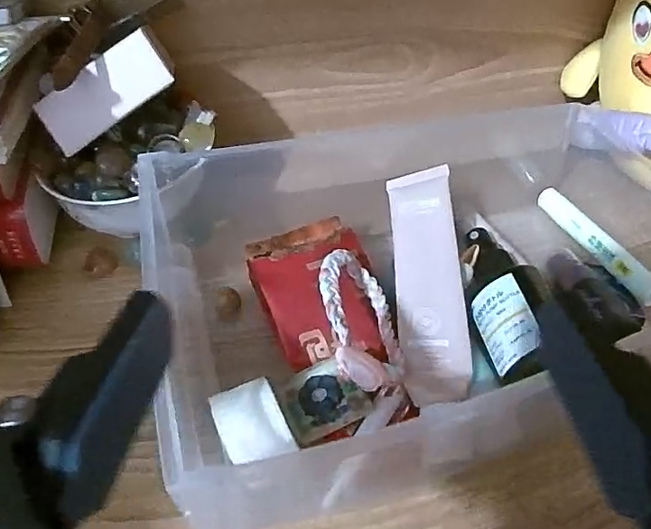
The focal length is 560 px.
<question>Let me know the depth of the surface at (206, 101). Answer in cm.</question>
<answer>Estimated at 35.1 cm.</answer>
<question>What distance separates the surface at (144, 42) from the camera, in cm?</question>
<answer>The surface at (144, 42) sits about 25.0 cm away.</answer>
<question>What is the distance between the surface at (206, 101) and the surface at (623, 287), measured point to point, in cm?</question>
<answer>Just about 28.3 cm.</answer>
<question>How far is the surface at (272, 476) from where the picture was taken, in cm?</question>
<answer>About 15.2 cm from the camera.</answer>
<question>Q: distance between the surface at (272, 476) and the surface at (144, 42), in cm?</question>
<answer>20.9 cm or so.</answer>
<question>Depth to the surface at (116, 214), please. Answer in cm.</question>
<answer>Estimated at 27.2 cm.</answer>
